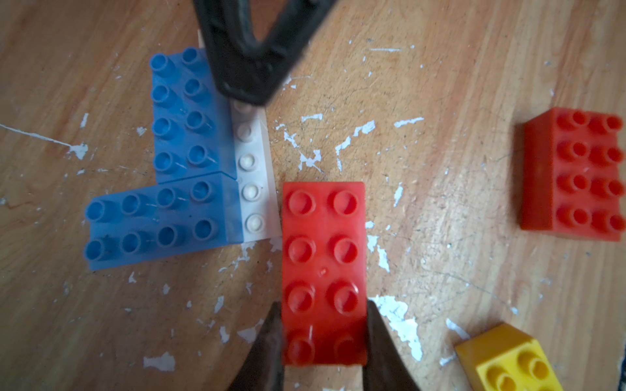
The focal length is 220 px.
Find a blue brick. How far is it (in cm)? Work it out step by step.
Location: (157, 222)
Edges: (154, 185), (167, 256)
Span in pixels = sqrt((167 - 154)^2 + (256 - 185)^2) = 72 px
Physical span ≈ 3.0 cm
Distance from the camera = focal length * physical span / span in pixels = 220 * 3.0 / 72 = 9.2 cm
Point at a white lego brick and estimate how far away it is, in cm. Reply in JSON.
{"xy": [253, 156], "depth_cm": 12.0}
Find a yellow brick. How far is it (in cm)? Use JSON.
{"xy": [503, 359], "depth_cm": 10.1}
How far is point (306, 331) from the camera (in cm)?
8.0
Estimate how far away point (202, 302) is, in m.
0.128
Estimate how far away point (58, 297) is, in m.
0.133
